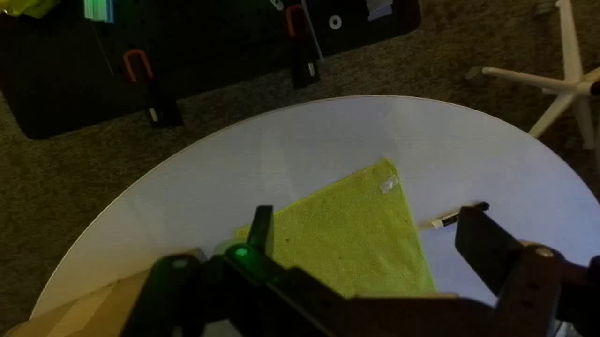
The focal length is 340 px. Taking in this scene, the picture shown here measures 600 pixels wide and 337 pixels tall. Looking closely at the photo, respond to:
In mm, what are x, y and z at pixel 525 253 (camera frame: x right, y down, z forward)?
(70, 26, 108)

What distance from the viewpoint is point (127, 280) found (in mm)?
600

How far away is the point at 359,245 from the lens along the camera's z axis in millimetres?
656

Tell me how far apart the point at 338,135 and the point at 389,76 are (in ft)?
2.904

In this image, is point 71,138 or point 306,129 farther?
point 71,138

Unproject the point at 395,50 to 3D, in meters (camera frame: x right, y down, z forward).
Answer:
(0.370, -0.473, 1.357)

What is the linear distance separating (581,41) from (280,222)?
157.5 centimetres

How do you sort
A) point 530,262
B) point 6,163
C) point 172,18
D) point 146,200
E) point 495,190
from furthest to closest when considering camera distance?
point 6,163, point 495,190, point 146,200, point 172,18, point 530,262

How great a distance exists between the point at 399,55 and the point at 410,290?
0.980m

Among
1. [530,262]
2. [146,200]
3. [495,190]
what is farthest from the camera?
[495,190]

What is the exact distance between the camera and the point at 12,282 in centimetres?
138.0

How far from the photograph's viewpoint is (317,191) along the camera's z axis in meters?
0.622

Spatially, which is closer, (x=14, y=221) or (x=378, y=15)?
(x=378, y=15)

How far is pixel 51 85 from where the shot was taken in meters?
0.506

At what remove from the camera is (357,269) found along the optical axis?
667mm

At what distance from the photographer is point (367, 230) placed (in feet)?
2.138

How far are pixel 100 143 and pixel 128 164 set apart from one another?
12.3cm

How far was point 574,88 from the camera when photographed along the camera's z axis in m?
1.172

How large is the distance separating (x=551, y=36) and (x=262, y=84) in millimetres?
1213

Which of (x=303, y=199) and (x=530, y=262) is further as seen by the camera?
(x=303, y=199)

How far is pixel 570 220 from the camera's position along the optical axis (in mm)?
714

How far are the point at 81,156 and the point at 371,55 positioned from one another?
1.179 meters

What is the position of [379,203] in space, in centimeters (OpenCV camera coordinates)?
(14.5, 6.2, 64.2)
